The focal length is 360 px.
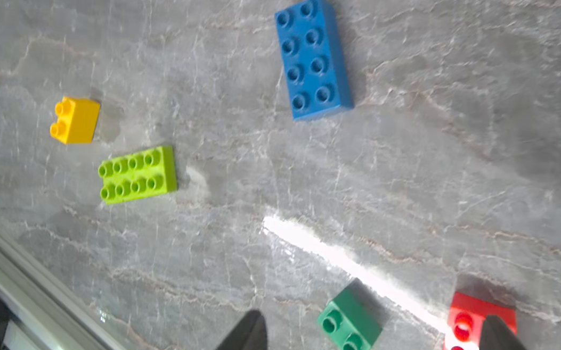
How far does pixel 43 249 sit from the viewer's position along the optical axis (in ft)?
1.27

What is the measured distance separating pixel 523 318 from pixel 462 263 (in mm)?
38

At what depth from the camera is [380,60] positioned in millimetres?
201

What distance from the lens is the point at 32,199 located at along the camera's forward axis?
393mm

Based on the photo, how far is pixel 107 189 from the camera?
1.029ft

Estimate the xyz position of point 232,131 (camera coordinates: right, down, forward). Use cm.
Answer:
(-3.1, -2.9, 26.4)

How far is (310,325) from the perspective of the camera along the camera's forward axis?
0.24m

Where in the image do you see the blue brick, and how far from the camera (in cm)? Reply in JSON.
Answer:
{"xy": [314, 58], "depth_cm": 20.1}

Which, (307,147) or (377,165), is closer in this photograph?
(377,165)

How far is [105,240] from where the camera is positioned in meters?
0.34

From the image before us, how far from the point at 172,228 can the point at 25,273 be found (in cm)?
18.4

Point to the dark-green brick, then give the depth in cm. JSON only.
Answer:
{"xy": [351, 329], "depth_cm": 20.5}

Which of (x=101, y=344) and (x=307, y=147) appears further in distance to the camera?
(x=101, y=344)

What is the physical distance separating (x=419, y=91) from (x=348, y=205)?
0.08 meters

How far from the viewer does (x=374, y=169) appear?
208mm

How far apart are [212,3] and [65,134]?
0.509 feet

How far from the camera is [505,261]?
171mm

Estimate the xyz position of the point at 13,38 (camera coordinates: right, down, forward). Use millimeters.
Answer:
(-245, -125, 402)

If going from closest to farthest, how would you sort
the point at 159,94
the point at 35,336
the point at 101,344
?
the point at 159,94 < the point at 101,344 < the point at 35,336
